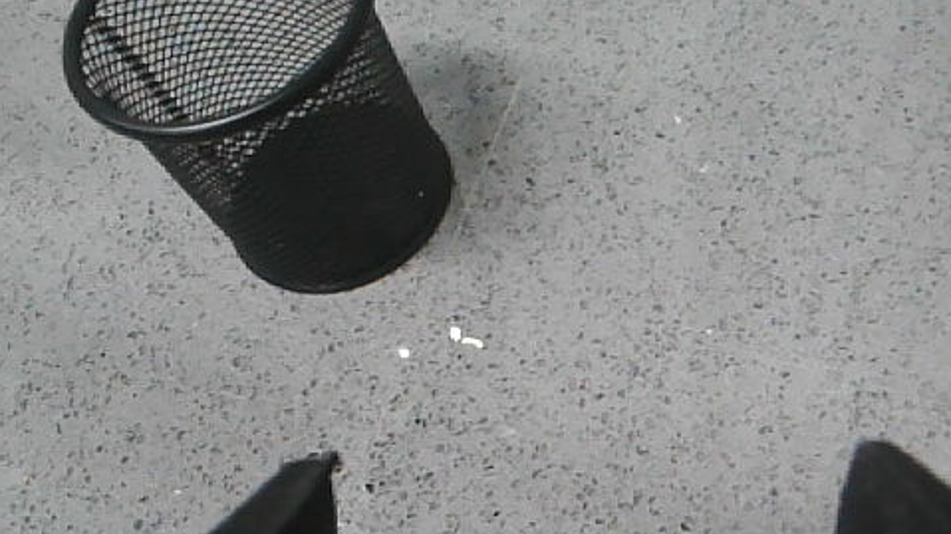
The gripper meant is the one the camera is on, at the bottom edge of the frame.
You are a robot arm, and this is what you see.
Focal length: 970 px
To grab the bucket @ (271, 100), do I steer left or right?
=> left
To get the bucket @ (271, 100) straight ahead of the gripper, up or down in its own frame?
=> up
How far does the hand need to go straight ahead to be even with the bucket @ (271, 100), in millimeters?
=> 154
